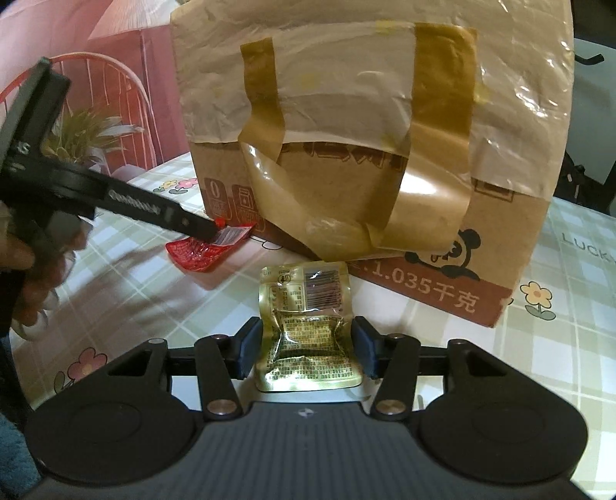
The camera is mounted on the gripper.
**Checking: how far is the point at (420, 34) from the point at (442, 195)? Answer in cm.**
Best guess: 7.3 cm.

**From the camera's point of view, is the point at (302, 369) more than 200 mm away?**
Nope.

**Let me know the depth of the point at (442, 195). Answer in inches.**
About 3.8 in.

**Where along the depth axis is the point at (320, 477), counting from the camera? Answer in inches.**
1.5 in, roughly.

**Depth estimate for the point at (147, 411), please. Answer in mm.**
It's roughly 49 mm from the lens.

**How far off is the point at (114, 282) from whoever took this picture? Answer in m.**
Roughly 0.220 m from the viewpoint.

